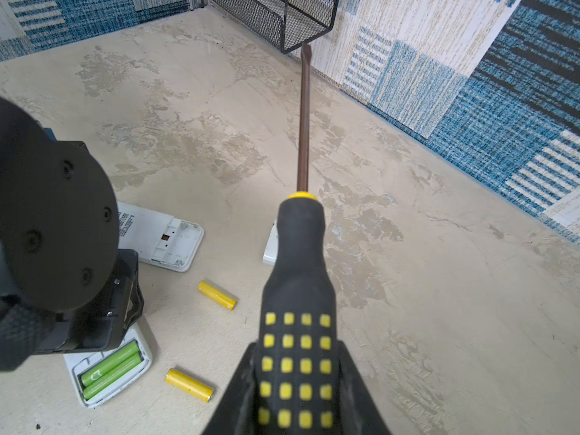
Estimate depth: the surface at x=125, y=392. Round it. Say it as you would aloud.
Twenty-three centimetres
How far apart are the surface at x=247, y=31 and the surface at x=55, y=371 in real space, point to point? Round it. Say it as you would aloud.
Sixty-three centimetres
How far is the surface at x=247, y=31 from me, looking through this camera? Round it. Say it as you would aloud.
Fifty-eight centimetres
How far does the camera sit from the surface at x=544, y=116? Round it. Say it as you would aloud.
Thirty-six centimetres
What's the depth to the surface at x=55, y=371? Round it. Say it as you would aloud.
Twenty-three centimetres
